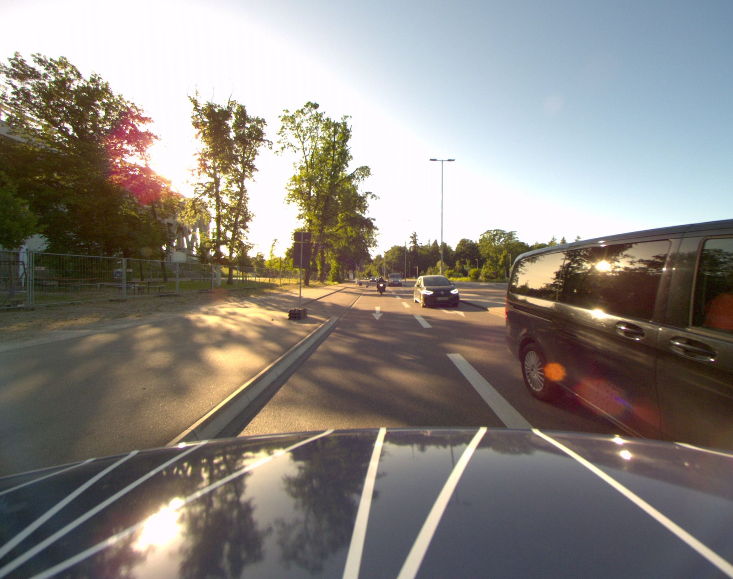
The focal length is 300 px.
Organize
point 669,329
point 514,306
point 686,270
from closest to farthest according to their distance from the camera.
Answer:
point 686,270
point 669,329
point 514,306

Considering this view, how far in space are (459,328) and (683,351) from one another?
7.36m

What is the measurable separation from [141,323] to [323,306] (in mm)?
8113

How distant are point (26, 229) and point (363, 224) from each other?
112ft

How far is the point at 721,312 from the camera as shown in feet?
5.99

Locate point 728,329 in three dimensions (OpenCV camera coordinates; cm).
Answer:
(234, 26, 179)

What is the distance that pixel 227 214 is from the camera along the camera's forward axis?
29895mm

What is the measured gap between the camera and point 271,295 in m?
21.7

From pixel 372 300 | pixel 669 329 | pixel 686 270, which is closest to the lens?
pixel 686 270

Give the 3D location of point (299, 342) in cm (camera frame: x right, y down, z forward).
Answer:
(-157, 125, 718)

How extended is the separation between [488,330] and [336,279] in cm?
4980

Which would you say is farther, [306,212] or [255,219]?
[306,212]

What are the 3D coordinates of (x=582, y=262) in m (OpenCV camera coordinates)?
(2.09, -0.26, 2.74)

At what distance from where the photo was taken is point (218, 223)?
29.2 m

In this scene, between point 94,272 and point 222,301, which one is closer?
point 222,301

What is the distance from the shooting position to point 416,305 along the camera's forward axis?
16.3 meters

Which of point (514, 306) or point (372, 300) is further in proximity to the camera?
point (372, 300)

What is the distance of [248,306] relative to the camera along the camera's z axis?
14.7 meters

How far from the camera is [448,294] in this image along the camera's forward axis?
558 inches

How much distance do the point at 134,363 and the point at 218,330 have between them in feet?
10.6

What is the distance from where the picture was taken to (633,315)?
2.05 metres

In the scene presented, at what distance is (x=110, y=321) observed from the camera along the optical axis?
392 inches

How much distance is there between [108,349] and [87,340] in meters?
1.38
